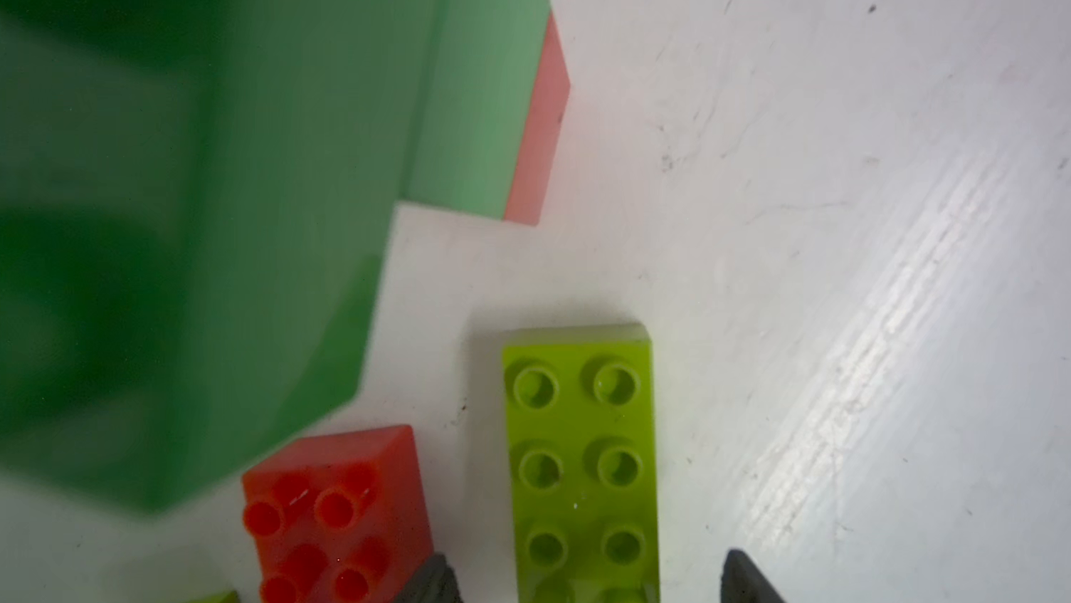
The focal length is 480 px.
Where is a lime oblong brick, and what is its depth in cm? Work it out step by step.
Pixel: (582, 483)
Opposite edges: (510, 488), (656, 483)
Apparent size = √((656 - 510)² + (488 - 483)²) = 146 px
Real size ≈ 3.0 cm
Distance from the camera = focal length · real size / apparent size = 480 · 3.0 / 146 = 9.9 cm
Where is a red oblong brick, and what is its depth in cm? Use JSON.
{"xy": [336, 535], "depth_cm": 10.8}
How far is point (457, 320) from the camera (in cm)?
11.9
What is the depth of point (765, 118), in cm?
11.0
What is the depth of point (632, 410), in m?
0.10
